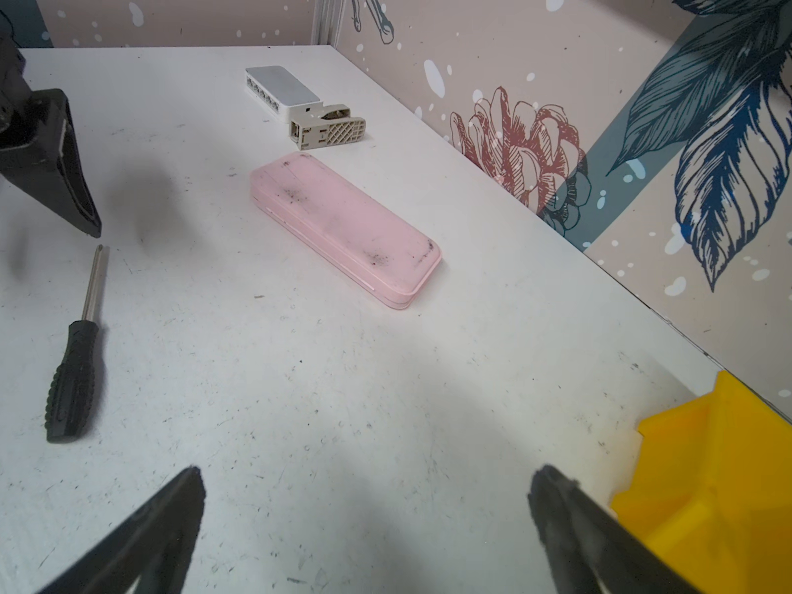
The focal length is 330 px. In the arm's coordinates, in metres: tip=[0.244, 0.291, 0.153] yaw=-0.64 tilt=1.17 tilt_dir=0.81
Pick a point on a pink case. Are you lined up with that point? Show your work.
Pink case: at (363, 238)
Going straight down, the gripper lands at: (297, 536)
Gap right in the image ~ 0.030 m
Gap up in the image ~ 0.223 m
Image right, in the arm's axes = (cos(yaw), sin(yaw)) = (cos(-0.64), sin(-0.64)) = (0.802, -0.597)
Image up, in the arm's axes = (-sin(yaw), cos(yaw)) = (0.597, 0.802)
Move = gap right * image right + gap up * image up = 0.030 * (0.802, -0.597) + 0.223 * (0.597, 0.802) = (0.157, 0.161) m
Target = tip + move = (0.244, 0.291) + (0.157, 0.161) = (0.401, 0.452) m
Distance to move = sqrt(0.157**2 + 0.161**2) = 0.225 m
Lined up (within 0.02 m)? 0.225 >= 0.02, so no
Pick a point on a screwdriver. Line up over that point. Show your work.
Screwdriver: at (72, 384)
Going straight down, the gripper lands at: (297, 536)
Gap right in the image ~ -0.147 m
Gap up in the image ~ 0.068 m
Image right, in the arm's axes = (cos(yaw), sin(yaw)) = (cos(-0.64), sin(-0.64)) = (0.802, -0.597)
Image up, in the arm's axes = (-sin(yaw), cos(yaw)) = (0.597, 0.802)
Move = gap right * image right + gap up * image up = -0.147 * (0.802, -0.597) + 0.068 * (0.597, 0.802) = (-0.077, 0.142) m
Target = tip + move = (0.244, 0.291) + (-0.077, 0.142) = (0.167, 0.433) m
Distance to move = sqrt((-0.077)**2 + 0.142**2) = 0.162 m
Lined up already (within 0.02 m)? 0.162 >= 0.02, so no
